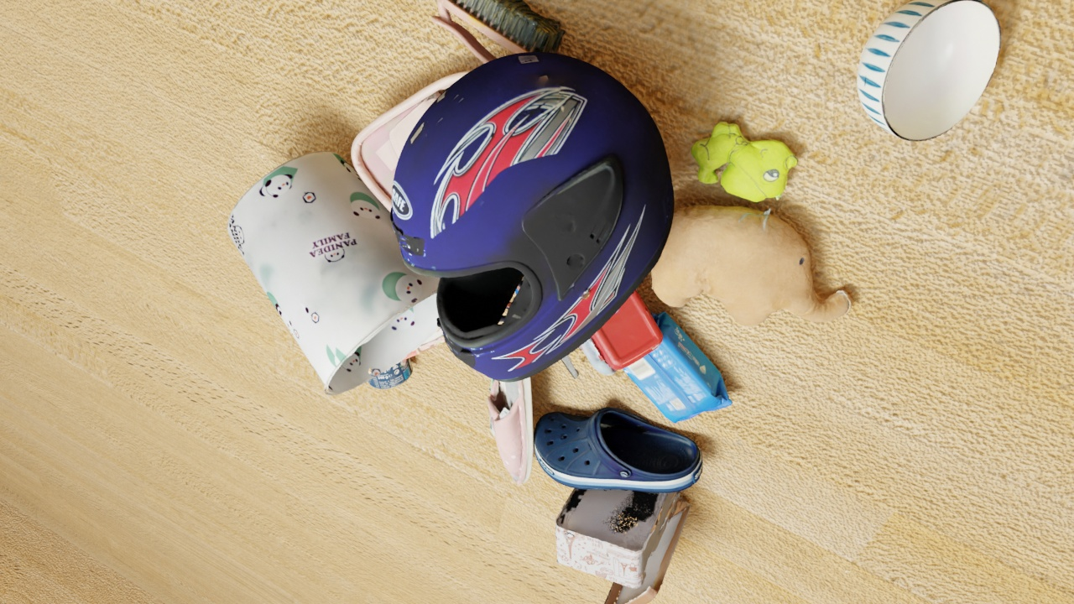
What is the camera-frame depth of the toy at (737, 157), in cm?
79.8
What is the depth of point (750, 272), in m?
0.80
